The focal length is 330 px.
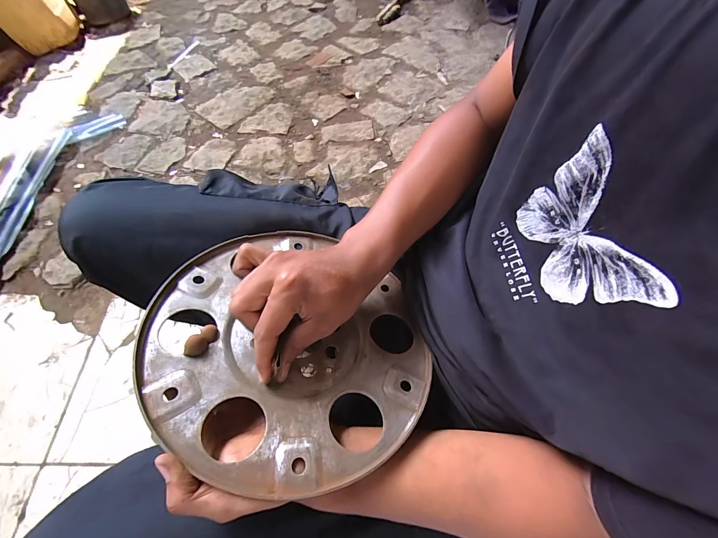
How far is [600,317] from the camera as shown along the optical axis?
0.22 meters

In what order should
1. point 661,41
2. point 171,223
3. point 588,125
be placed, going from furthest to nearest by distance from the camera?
point 171,223, point 588,125, point 661,41

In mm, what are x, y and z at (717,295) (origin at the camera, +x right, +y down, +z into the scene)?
(174, 13, 159)

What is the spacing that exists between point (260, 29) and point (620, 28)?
1.74 metres

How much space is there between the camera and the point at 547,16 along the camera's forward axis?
0.867 feet

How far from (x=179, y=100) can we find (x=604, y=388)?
1528mm

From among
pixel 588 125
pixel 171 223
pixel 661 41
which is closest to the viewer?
pixel 661 41

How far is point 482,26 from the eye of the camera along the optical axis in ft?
4.56

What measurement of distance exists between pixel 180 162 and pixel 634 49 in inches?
47.21

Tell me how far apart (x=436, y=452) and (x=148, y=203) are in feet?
1.28

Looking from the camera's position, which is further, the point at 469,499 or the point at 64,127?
the point at 64,127

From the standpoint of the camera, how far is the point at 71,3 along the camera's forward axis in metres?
1.36

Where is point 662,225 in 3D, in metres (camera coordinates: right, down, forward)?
(0.162, -0.023, 0.174)

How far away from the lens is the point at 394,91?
1248 millimetres

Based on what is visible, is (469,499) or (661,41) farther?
(469,499)

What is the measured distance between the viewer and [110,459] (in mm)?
685

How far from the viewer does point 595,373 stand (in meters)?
0.23

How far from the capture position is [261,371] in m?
0.27

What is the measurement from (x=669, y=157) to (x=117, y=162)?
133.6 centimetres

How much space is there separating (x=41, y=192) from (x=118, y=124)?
35.0 centimetres

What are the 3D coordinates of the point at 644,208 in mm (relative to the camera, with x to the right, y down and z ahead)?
(159, -34, 182)

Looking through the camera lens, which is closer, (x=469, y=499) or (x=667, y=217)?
(x=667, y=217)

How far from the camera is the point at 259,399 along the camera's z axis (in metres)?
0.27
